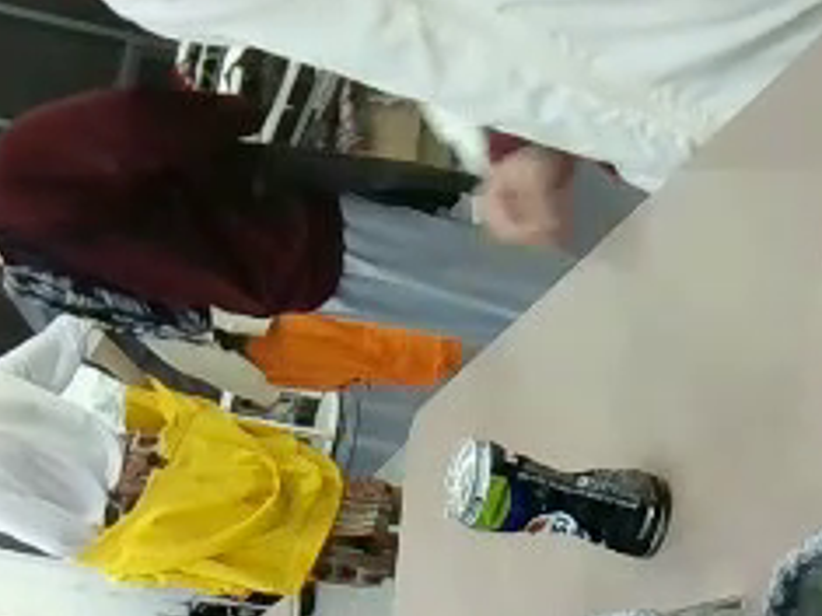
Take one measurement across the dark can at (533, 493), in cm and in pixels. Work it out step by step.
Actual size ≈ 13.7 cm
Edge pixels: (450, 480), (668, 516)
Size in the image = √((668 − 450)² + (516 − 480)²) = 221 px
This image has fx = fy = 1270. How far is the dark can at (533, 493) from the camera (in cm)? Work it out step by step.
Distance from the camera = focal length × actual size / size in the image = 1270 × 13.7 / 221 = 78.7 cm
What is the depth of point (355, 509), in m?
2.873
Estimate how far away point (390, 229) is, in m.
2.282
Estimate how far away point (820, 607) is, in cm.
50.2
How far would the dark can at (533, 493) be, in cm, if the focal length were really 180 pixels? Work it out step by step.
Distance from the camera = focal length × actual size / size in the image = 180 × 13.7 / 221 = 11.2 cm
